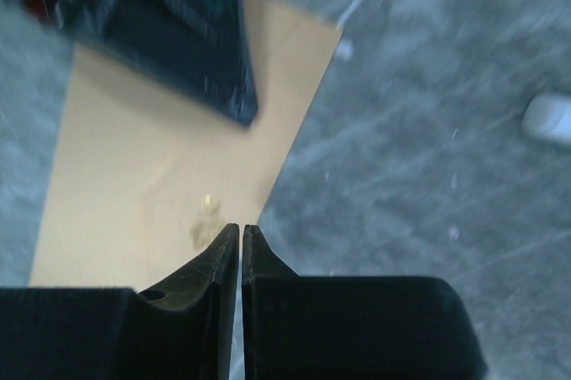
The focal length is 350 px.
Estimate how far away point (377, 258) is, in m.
0.19
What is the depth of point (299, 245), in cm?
18.9
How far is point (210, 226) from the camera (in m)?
0.19
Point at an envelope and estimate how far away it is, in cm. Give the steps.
Location: (166, 173)
Opposite edges: (61, 125), (279, 169)
Size in the image = sqrt((279 - 61)^2 + (169 - 125)^2) = 222 px
Actual size: about 11.1 cm
Distance from the camera = focal length * actual size / size in the image = 350 * 11.1 / 222 = 17.5 cm
